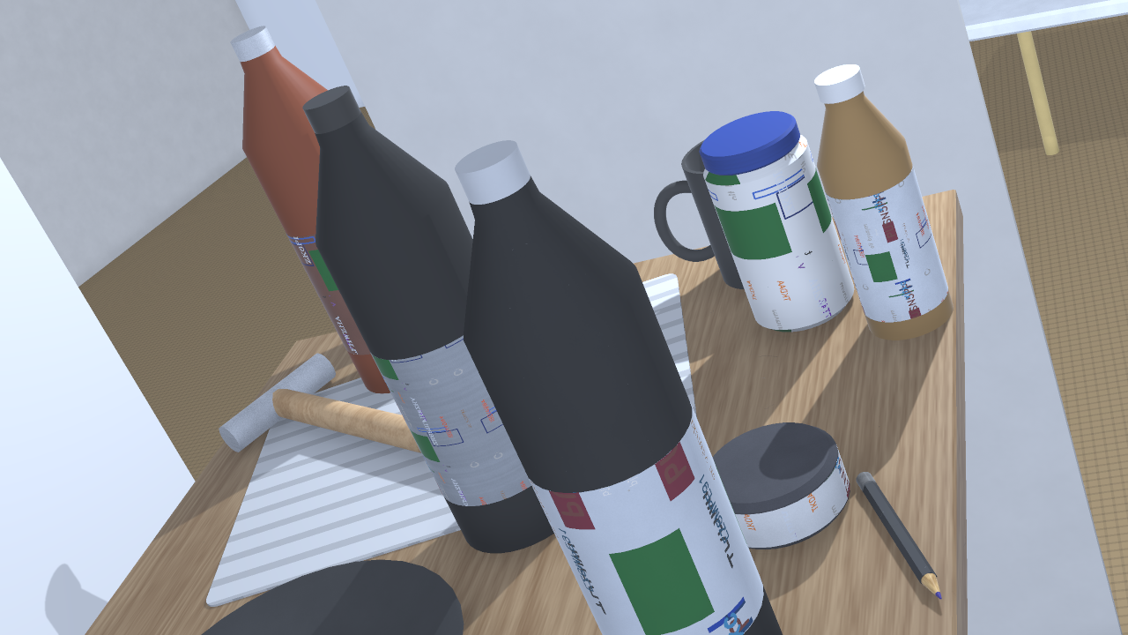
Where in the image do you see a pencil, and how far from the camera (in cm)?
[899,533], 77.6 cm

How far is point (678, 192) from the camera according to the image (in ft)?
3.624

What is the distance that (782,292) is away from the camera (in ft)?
3.288

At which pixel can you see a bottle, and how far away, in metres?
(419,317), 0.835 metres

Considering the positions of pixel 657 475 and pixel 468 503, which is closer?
pixel 657 475

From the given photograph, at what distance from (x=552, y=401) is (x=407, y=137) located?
1030 millimetres

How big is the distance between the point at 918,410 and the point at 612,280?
0.332 m

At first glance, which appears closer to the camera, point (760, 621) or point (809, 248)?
point (760, 621)

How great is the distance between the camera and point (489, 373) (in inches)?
25.26

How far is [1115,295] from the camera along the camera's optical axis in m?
2.429

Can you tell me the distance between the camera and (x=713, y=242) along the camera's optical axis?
110.7 centimetres

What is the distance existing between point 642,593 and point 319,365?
0.613 m

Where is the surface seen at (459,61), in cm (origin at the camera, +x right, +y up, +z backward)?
(-11.5, 28.3, -155.1)

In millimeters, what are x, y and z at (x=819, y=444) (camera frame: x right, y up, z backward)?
(151, -75, -831)

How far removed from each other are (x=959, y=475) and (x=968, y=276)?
76.1cm

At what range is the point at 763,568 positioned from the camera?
80.8 centimetres

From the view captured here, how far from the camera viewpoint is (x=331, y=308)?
1156mm

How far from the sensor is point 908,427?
2.864 feet

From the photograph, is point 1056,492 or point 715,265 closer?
point 715,265
